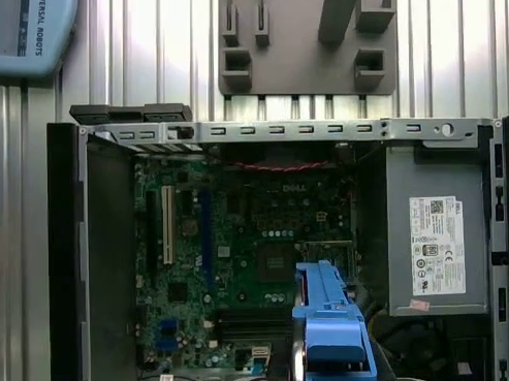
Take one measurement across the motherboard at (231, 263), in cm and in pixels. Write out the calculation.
Real size ≈ 24.3 cm
Endpoints: (136, 265), (354, 262)
Apparent size = √((354 − 136)² + (265 − 262)²) = 218 px
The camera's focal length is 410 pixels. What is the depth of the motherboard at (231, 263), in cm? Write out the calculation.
Distance = focal length × real size / apparent size = 410 × 24.3 / 218 = 45.7 cm
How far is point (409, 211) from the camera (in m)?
0.325
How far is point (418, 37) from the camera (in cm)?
49.1
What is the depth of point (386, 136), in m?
0.310
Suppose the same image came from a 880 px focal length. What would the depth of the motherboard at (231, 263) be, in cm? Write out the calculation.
Distance = focal length × real size / apparent size = 880 × 24.3 / 218 = 98.1 cm
